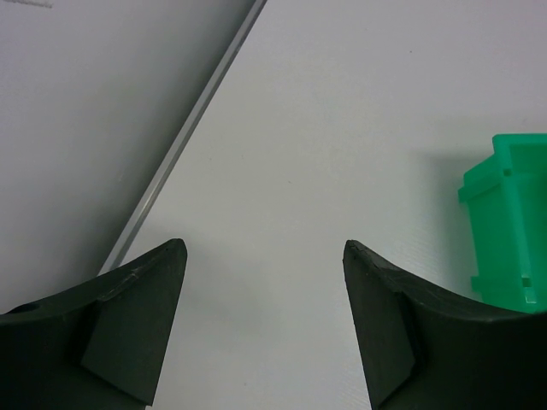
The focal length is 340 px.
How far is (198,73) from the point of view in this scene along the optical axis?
47.6 cm

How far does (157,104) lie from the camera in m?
0.445

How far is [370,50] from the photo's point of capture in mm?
402

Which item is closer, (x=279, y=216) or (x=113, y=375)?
(x=113, y=375)

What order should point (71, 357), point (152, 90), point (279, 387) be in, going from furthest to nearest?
point (152, 90)
point (279, 387)
point (71, 357)

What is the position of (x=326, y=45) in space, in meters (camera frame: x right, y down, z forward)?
(0.063, -0.201, 0.408)

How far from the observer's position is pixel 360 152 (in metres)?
0.369

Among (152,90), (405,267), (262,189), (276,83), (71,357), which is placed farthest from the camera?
(152,90)

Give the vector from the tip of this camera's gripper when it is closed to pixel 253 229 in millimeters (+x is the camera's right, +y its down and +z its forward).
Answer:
(-18, 5, 204)

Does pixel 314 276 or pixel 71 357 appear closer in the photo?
pixel 71 357

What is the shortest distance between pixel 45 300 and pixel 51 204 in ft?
1.131

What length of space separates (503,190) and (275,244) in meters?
0.208

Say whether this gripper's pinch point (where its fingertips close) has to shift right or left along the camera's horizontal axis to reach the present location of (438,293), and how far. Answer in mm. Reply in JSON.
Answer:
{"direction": "right", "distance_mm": 48}

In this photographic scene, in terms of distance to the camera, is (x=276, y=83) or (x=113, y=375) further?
(x=276, y=83)

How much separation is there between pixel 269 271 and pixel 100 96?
0.867 feet

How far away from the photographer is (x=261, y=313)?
1.082 ft

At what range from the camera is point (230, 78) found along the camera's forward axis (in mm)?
404

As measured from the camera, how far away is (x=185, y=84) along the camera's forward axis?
469mm

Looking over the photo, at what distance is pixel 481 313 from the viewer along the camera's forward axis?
0.067 metres

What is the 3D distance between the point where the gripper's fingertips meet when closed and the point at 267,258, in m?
0.198

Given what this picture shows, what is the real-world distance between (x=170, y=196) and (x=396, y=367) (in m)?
0.323

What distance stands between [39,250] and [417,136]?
44.9 cm

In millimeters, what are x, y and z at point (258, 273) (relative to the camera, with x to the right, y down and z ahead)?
(-17, 65, 340)

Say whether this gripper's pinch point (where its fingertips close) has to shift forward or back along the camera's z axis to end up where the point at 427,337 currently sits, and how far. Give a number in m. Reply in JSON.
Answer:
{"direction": "back", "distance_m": 0.082}

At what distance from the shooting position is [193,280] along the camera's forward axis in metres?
0.342

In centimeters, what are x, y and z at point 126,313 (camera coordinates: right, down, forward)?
(-4.2, 2.9, 9.2)

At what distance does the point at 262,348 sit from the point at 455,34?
0.424 meters
